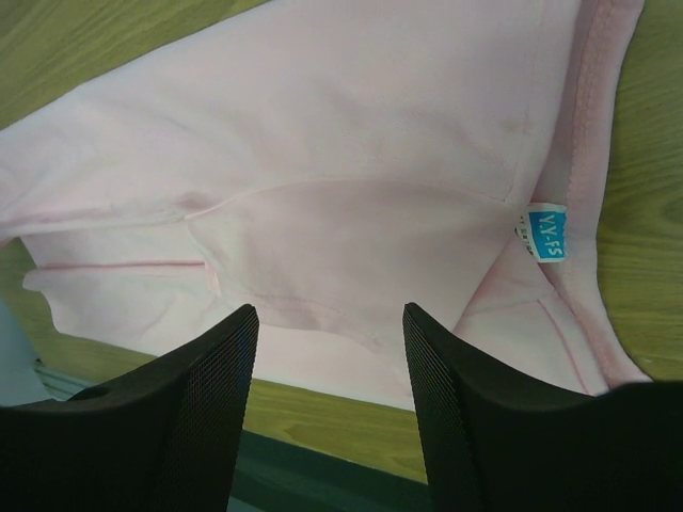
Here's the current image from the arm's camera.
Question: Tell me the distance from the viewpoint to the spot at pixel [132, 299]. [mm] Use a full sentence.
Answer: The distance from the camera to the spot at pixel [132, 299] comes out to 396 mm.

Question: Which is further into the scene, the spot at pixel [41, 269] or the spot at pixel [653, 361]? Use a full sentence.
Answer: Depth comparison of the spot at pixel [41, 269] and the spot at pixel [653, 361]: the farther is the spot at pixel [41, 269].

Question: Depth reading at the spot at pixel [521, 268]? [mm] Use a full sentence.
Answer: The depth at the spot at pixel [521, 268] is 187 mm.

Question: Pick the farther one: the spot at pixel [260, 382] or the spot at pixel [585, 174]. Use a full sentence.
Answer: Given the spot at pixel [260, 382] and the spot at pixel [585, 174], the farther one from the lens is the spot at pixel [260, 382].

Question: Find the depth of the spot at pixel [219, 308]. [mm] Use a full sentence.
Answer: The spot at pixel [219, 308] appears at a camera distance of 327 mm.

